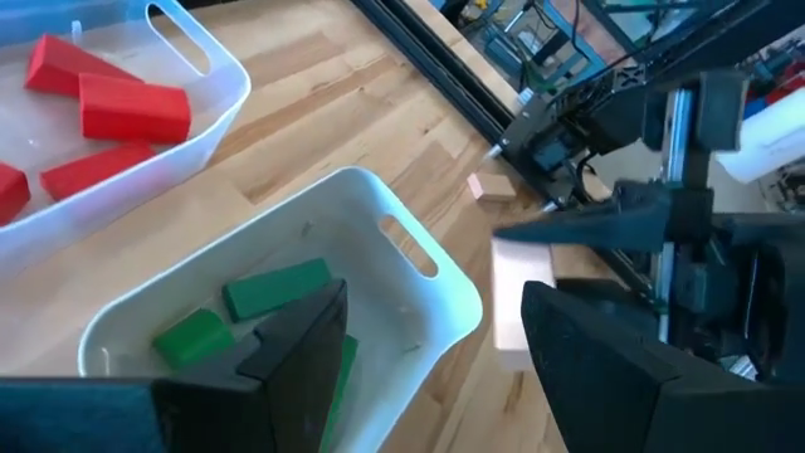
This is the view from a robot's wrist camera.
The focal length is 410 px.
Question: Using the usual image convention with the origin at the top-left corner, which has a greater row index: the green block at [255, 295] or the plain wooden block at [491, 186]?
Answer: the green block

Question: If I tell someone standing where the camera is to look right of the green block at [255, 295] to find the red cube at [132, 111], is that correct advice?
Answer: no

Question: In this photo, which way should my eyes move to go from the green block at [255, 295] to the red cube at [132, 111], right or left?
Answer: left

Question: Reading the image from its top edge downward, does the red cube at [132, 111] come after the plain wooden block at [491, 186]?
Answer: no

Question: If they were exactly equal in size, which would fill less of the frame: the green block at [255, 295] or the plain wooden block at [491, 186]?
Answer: the plain wooden block

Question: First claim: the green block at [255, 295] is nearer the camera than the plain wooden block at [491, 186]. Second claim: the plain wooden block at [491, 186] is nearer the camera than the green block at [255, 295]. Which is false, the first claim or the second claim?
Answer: the second claim

